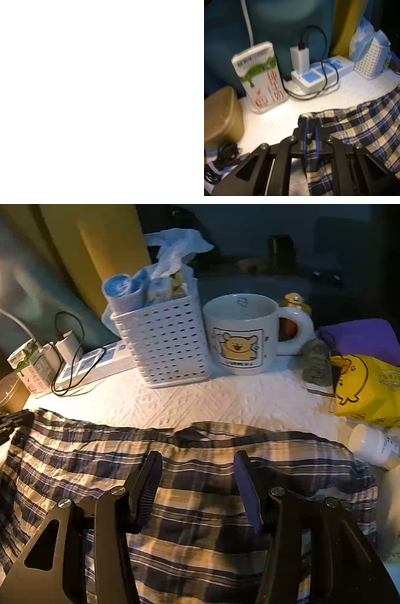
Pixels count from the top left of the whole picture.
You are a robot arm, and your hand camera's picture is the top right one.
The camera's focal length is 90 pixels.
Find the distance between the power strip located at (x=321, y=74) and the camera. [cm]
20.6 cm
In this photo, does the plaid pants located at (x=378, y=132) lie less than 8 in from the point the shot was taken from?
yes
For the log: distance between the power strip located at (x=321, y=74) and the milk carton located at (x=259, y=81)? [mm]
137 mm
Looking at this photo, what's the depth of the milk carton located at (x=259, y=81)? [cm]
13.6 cm
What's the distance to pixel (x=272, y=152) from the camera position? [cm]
6.8 cm
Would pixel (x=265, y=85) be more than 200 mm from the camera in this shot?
no
